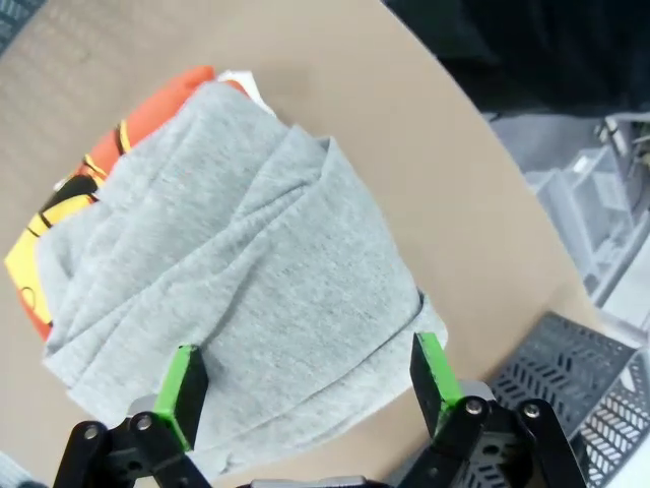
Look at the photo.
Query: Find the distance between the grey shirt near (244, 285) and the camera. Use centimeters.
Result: 13.4 cm
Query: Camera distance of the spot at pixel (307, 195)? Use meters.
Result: 0.135 m
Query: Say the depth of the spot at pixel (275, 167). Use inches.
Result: 5.3 in
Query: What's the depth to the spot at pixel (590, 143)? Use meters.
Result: 1.319 m
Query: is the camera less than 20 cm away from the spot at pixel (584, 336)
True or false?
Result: false
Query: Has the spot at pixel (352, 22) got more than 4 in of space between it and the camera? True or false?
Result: true
